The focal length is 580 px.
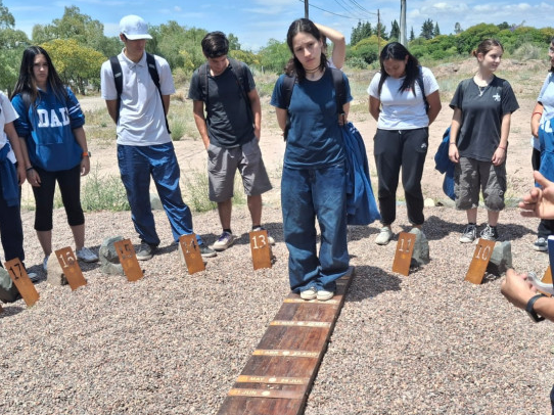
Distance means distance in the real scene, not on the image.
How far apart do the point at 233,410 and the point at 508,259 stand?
2.72 m

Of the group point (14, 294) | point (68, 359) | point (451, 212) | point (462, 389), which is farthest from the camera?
point (451, 212)

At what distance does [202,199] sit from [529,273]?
6657mm

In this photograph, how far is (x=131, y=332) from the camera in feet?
13.5

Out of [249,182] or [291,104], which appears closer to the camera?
[291,104]

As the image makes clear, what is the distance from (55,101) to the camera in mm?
5241

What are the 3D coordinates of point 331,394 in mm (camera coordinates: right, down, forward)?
(310, 1058, 3227)

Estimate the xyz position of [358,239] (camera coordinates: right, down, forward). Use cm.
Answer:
(83, 33, 591)

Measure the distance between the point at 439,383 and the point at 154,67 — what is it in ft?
12.5

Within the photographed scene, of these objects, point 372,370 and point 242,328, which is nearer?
point 372,370

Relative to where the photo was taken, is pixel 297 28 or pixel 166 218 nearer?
pixel 297 28

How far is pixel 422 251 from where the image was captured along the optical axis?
5005 mm

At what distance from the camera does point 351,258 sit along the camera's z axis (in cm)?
538

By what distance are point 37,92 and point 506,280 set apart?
4.62m

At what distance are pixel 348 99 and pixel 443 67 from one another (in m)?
37.1

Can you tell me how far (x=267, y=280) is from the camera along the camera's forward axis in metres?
4.91

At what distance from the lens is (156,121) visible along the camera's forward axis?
215 inches

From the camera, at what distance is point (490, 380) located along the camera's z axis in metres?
3.25

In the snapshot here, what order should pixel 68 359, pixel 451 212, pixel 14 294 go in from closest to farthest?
pixel 68 359 < pixel 14 294 < pixel 451 212

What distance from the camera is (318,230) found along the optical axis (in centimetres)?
644

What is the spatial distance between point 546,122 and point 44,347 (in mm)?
4447

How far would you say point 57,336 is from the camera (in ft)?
13.5

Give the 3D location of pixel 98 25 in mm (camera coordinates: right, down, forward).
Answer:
(-23289, -23767, 76812)
